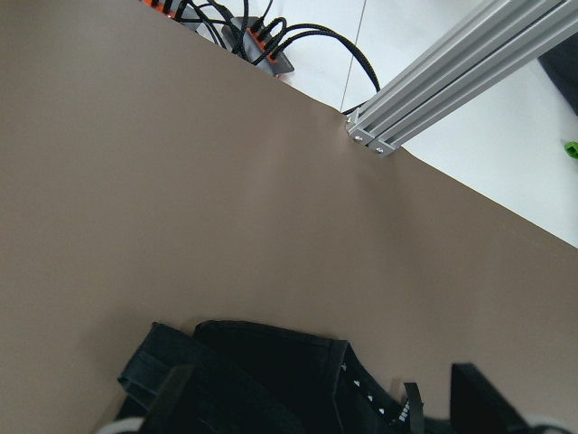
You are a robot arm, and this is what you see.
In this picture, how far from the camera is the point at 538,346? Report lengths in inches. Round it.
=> 22 inches.
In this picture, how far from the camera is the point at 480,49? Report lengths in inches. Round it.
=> 15 inches.
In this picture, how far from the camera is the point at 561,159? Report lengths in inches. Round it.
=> 37 inches.
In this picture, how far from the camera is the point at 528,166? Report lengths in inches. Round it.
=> 34 inches.
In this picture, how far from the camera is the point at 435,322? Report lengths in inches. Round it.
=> 20 inches.
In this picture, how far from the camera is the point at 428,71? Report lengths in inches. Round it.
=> 16 inches.
